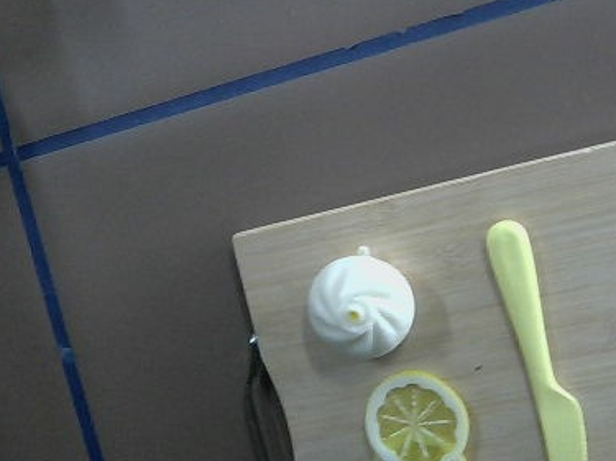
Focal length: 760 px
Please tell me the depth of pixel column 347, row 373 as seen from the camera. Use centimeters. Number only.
44.7
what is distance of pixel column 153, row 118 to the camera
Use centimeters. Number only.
48.0
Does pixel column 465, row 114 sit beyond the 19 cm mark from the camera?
yes
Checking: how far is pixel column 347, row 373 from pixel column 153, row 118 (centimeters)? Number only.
19.7
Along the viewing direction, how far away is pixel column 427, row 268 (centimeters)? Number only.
43.2
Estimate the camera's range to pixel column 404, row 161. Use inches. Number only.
17.5
